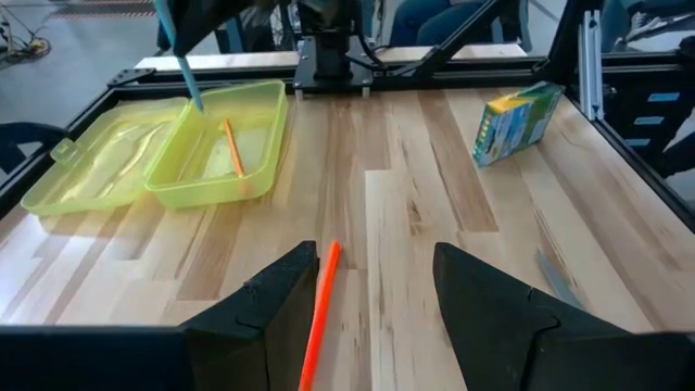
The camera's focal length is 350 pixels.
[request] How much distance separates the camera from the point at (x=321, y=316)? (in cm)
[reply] 29 centimeters.
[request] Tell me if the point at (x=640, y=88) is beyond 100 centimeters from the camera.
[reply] Nope.
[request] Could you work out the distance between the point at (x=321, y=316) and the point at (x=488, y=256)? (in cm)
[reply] 16 centimeters.
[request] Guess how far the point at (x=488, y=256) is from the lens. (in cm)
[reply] 33 centimeters.
